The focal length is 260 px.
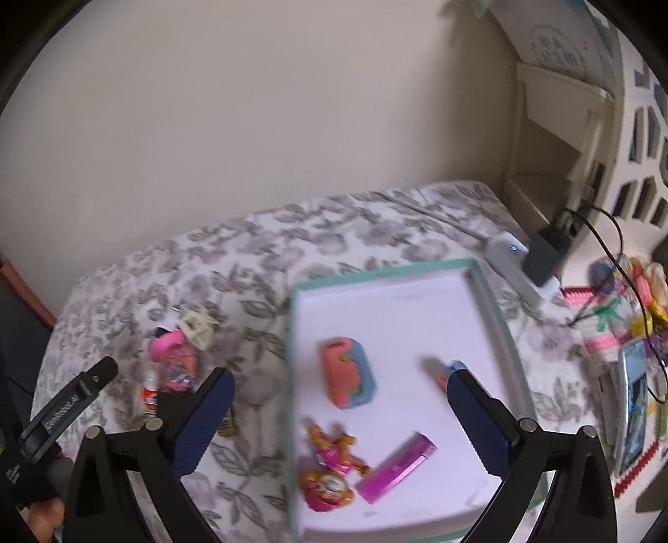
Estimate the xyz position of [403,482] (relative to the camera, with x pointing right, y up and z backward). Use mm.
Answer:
(58, -168, -179)

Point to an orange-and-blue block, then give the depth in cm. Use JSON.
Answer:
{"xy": [349, 372], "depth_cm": 23.6}

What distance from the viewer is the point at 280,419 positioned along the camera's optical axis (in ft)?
0.778

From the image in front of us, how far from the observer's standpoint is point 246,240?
42.5cm

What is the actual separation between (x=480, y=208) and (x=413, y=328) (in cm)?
27.5

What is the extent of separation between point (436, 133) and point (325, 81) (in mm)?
223

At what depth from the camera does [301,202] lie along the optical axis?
1.529ft

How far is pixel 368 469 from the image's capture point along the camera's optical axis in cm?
18.3

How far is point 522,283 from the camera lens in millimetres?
263

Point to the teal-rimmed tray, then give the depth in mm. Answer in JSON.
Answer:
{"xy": [485, 290], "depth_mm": 266}

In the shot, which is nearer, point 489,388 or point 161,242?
point 489,388

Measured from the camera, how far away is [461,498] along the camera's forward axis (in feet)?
0.514

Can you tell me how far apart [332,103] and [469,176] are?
1.027 ft

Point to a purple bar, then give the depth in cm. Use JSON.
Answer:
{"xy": [397, 468], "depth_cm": 18.2}

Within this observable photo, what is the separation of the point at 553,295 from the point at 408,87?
1.320 ft

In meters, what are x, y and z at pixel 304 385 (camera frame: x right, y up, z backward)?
(-0.035, -0.095, -0.254)

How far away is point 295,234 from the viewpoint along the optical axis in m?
0.409

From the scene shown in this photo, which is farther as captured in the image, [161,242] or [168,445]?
[161,242]

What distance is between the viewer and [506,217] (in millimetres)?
363
